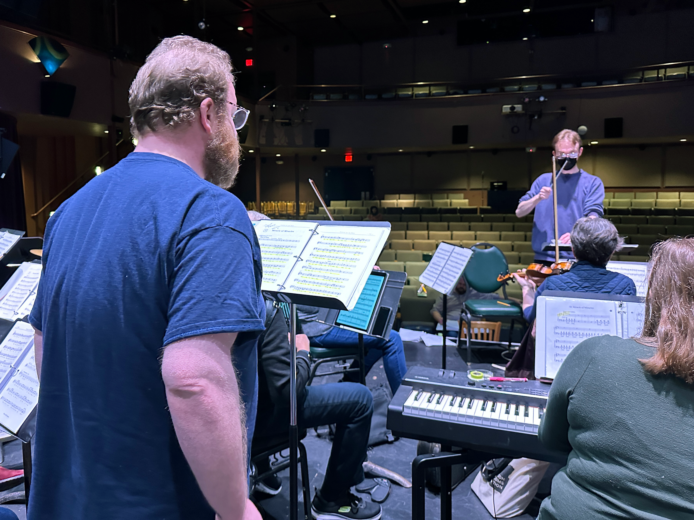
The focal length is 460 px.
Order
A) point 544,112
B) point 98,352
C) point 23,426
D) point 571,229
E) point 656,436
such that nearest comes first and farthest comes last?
point 98,352, point 656,436, point 23,426, point 571,229, point 544,112

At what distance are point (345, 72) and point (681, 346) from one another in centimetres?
1415

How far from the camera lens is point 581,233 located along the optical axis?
2.10 metres

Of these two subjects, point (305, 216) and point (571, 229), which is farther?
point (305, 216)

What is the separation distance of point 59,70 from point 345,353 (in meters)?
6.74

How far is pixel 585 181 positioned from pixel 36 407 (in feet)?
11.1

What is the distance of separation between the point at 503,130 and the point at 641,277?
892 centimetres

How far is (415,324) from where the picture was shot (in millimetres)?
5066

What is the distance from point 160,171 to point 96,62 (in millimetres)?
8202

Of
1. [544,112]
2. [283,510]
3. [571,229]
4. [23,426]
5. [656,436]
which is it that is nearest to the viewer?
[656,436]

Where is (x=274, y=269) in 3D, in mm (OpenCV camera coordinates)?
(-217, 29, 1382)

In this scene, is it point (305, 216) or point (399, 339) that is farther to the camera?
point (305, 216)

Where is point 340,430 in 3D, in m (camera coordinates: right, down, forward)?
(-0.03, 0.69, 1.88)

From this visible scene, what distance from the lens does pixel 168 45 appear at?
2.79 feet

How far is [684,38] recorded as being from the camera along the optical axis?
11133mm

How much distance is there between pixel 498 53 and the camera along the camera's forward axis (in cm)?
1249

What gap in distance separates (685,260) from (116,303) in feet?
3.50

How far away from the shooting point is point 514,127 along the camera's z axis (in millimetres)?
10562

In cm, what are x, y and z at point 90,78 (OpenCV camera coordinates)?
(-407, -289, 738)

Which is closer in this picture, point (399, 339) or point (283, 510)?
point (283, 510)

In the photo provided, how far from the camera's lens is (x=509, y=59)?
12.4m

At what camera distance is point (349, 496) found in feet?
6.51

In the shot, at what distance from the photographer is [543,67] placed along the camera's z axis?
12172 mm
